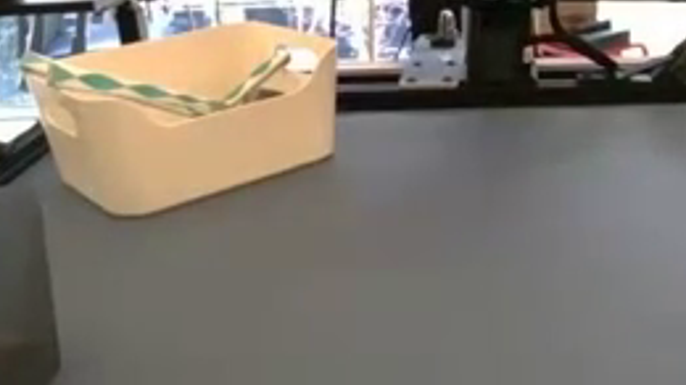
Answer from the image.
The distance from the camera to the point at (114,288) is 0.469 m.
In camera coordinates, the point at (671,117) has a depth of 0.659 m.
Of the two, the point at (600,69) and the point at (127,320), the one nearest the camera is the point at (127,320).
